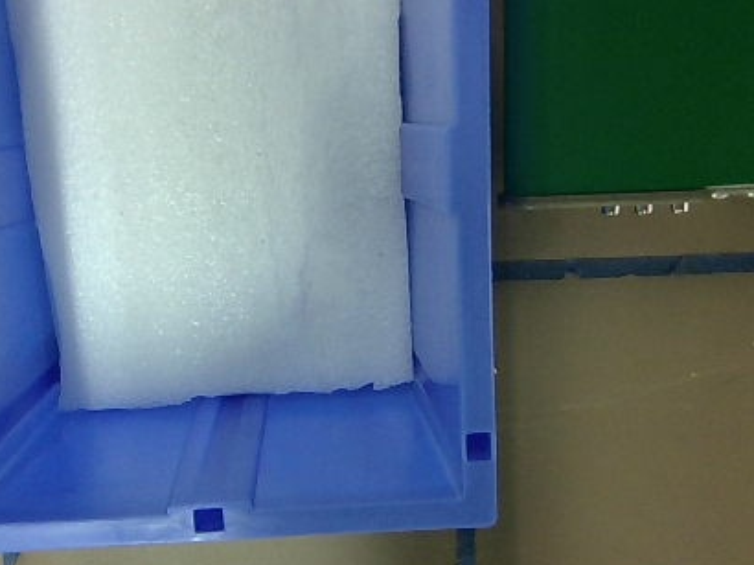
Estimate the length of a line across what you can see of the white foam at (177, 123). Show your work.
True span ≈ 16.6 cm
Endpoints: (26, 130), (399, 113)
Span in the image = √((399 − 26)² + (130 − 113)²) = 373 px
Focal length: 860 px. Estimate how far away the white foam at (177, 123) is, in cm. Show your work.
Distance from the camera = focal length × true span ÷ span in the image = 860 × 16.6 ÷ 373 = 38.3 cm
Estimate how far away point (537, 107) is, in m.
0.346
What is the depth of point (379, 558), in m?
0.459
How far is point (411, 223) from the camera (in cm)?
38.3
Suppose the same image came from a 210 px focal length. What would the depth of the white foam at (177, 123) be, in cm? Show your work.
Distance from the camera = focal length × true span ÷ span in the image = 210 × 16.6 ÷ 373 = 9.3 cm
